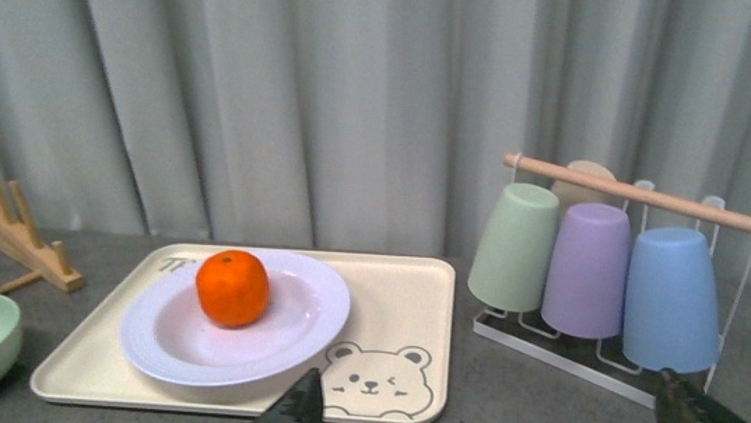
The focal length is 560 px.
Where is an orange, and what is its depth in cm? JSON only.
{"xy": [232, 279], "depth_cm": 56.0}
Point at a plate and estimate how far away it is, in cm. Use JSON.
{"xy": [171, 341], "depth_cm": 57.0}
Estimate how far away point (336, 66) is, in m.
0.631
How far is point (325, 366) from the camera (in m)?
0.550
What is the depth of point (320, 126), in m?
0.676
